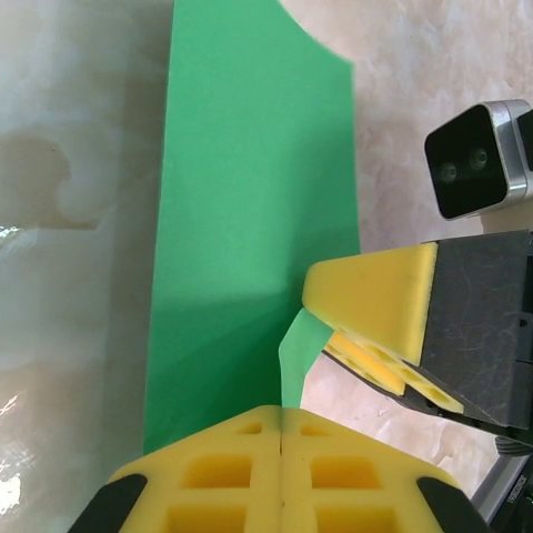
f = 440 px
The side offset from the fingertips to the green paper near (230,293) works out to 14 mm to the left.
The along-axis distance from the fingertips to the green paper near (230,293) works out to 37 mm.
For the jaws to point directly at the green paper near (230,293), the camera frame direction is up.
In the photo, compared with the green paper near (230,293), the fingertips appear lower.
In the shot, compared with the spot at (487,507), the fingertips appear higher.
